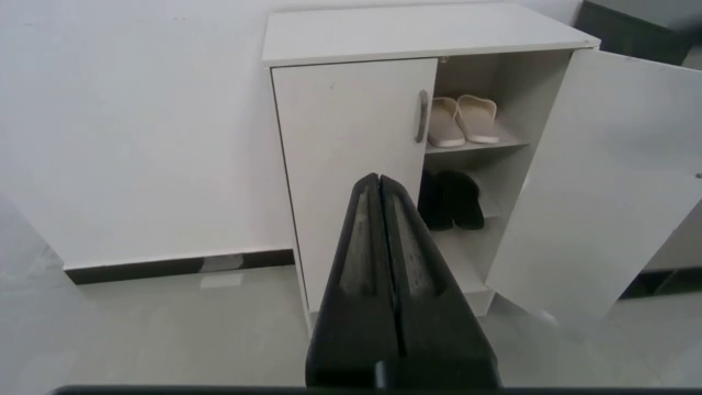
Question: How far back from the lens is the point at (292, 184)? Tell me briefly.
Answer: 61.6 cm from the camera.

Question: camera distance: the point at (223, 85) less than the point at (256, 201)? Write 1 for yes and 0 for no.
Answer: 1

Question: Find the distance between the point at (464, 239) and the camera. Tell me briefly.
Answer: 101.5 cm or so.

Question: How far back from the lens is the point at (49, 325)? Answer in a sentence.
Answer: That's 95.6 cm.

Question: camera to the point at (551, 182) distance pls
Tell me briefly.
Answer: Estimated at 67.0 cm.

